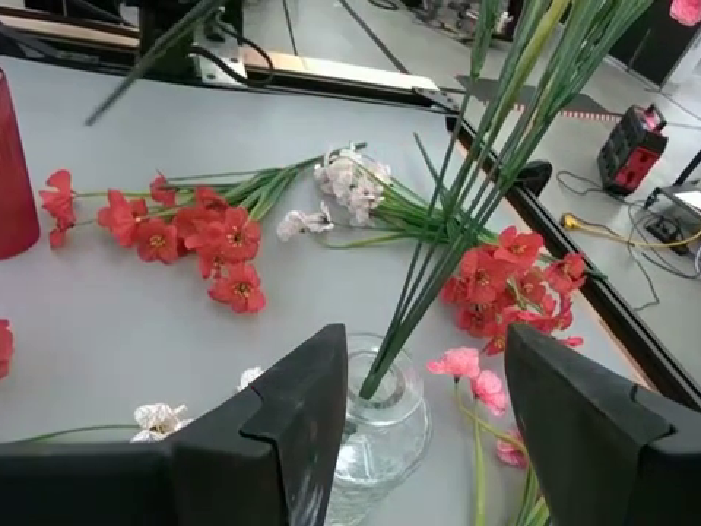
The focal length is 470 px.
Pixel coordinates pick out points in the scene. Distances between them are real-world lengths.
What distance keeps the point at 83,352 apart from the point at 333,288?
6.71 inches

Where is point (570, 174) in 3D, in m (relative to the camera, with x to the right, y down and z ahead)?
(1.538, -0.618, 3.207)

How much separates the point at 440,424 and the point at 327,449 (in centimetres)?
24.5

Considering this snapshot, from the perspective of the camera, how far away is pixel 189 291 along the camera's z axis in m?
0.334

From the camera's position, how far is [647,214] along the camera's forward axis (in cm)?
306.8

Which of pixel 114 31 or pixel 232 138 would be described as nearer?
pixel 232 138

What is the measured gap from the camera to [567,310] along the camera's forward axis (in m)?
0.330

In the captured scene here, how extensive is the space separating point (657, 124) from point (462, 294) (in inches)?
134.88

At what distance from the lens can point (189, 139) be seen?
468 mm

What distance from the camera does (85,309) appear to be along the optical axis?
304 millimetres

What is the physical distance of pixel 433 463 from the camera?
0.285 metres

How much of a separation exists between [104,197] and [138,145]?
0.081m

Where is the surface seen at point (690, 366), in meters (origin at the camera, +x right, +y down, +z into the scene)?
(1.514, 0.459, 1.995)

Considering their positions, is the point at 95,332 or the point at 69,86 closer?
the point at 95,332

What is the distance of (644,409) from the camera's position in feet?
0.207

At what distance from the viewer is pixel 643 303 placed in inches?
89.33

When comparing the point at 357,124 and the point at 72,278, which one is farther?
the point at 357,124
